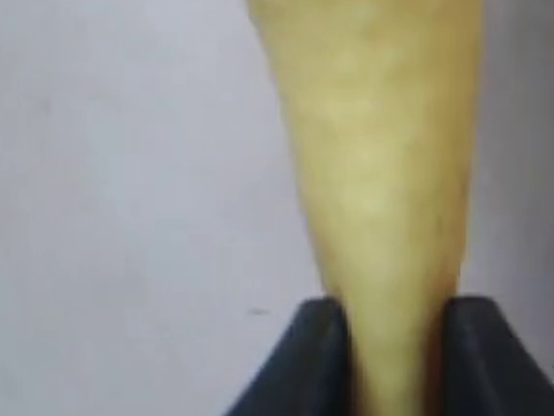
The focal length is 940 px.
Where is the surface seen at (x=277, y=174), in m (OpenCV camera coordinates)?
(0.000, -0.008, 0.241)

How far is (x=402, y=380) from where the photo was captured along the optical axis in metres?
0.107

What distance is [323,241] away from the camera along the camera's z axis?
110 millimetres

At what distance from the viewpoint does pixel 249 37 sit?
0.246m

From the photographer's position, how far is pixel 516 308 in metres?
0.222

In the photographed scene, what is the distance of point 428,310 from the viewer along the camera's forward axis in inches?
4.22

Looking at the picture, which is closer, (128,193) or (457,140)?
(457,140)

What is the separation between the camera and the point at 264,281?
0.790 ft

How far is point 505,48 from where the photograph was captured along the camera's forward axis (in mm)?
225

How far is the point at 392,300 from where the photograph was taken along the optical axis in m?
0.106

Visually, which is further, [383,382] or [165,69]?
[165,69]

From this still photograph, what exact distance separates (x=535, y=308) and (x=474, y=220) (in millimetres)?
25

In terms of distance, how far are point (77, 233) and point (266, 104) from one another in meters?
0.060

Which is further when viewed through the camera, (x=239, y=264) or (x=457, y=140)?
(x=239, y=264)

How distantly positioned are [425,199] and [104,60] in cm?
16.9

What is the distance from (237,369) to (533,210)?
0.083 meters

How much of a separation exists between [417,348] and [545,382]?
0.018 metres

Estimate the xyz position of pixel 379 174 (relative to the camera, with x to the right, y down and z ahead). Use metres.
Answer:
(0.011, -0.004, 0.104)

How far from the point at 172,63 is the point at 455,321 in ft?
0.526

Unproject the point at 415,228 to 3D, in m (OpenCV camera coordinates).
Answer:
(0.015, 0.002, 0.105)

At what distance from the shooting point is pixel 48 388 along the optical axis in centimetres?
25.5
